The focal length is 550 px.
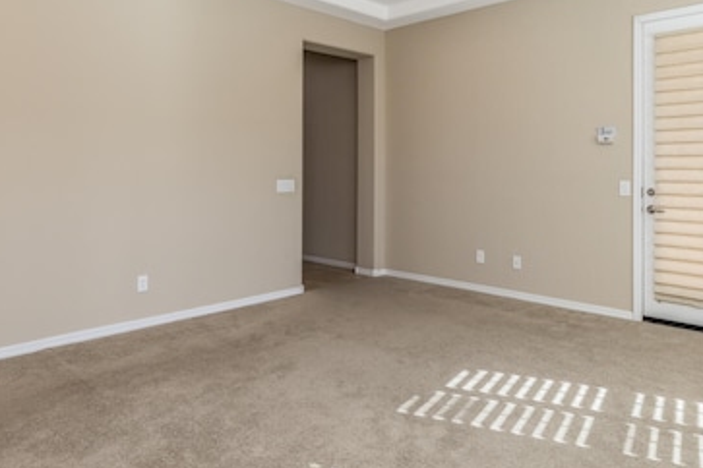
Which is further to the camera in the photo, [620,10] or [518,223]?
[518,223]

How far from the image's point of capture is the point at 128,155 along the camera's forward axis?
168 inches

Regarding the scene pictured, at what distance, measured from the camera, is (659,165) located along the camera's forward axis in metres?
4.33

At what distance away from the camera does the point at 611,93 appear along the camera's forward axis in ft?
14.8

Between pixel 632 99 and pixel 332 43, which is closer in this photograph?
pixel 632 99

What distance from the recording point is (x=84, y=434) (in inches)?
108

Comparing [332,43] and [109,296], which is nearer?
[109,296]

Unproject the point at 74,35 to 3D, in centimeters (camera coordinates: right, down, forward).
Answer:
(-198, -143, 388)

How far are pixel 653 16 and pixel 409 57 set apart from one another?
2.55 metres

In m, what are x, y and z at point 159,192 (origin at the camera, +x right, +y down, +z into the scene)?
(-1.54, -0.35, 4.47)

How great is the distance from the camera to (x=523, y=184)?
17.0 ft

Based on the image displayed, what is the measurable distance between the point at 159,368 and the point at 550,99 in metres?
3.89

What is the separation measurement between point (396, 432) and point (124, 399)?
4.91 ft

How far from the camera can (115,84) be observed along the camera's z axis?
13.5ft

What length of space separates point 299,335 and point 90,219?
176cm

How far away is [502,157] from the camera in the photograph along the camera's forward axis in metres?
5.32

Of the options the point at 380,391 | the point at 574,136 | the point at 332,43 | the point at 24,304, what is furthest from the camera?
the point at 332,43

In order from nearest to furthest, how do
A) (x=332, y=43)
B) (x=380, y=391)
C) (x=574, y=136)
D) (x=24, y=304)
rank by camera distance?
(x=380, y=391) → (x=24, y=304) → (x=574, y=136) → (x=332, y=43)

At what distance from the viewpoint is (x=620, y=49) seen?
14.5ft

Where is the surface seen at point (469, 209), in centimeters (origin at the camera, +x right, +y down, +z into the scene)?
(121, -27, 564)

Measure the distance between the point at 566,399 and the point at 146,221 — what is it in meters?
3.25

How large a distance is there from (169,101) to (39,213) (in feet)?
4.23

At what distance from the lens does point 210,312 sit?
16.0ft
